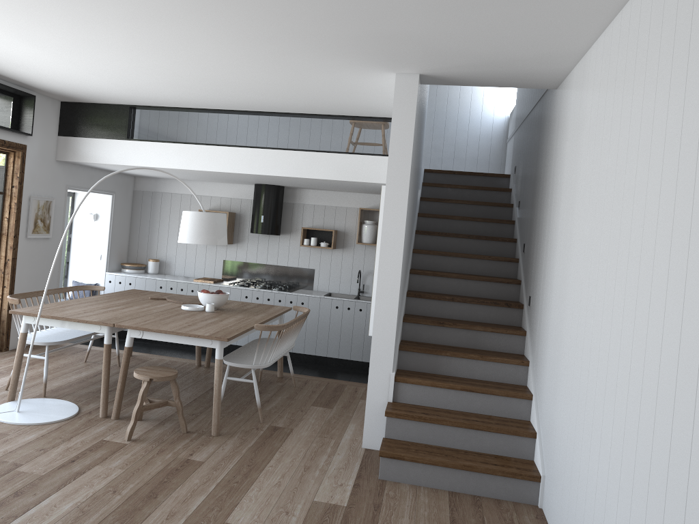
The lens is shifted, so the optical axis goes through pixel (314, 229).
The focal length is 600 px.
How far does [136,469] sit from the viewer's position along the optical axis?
12.6 ft

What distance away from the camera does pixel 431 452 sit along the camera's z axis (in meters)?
4.07

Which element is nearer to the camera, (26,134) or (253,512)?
(253,512)

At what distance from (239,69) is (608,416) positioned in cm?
359

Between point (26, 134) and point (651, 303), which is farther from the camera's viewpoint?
point (26, 134)

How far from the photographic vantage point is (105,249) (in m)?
8.42

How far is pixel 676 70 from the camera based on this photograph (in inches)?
86.7

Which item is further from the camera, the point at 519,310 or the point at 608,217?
the point at 519,310

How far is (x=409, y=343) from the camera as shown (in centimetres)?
493

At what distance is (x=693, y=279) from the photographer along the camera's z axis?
6.21 feet

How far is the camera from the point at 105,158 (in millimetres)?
6961

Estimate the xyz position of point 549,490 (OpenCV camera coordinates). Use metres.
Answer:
(1.42, 1.57, 3.64)

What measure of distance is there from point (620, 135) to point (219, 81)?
351 cm

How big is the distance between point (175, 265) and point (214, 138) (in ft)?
8.84

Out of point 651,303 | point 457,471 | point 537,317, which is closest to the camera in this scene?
point 651,303

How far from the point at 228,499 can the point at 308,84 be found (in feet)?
10.8

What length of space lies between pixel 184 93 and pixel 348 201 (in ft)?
10.0

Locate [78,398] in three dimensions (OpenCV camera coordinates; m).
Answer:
(-2.01, 1.44, 5.16)

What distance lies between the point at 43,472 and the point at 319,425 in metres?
2.15

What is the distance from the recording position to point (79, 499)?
133 inches

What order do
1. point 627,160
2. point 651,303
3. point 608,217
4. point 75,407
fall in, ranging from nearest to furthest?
point 651,303 < point 627,160 < point 608,217 < point 75,407

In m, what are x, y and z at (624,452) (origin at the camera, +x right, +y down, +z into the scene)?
(1.22, 0.88, 2.37)

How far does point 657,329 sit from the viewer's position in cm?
215
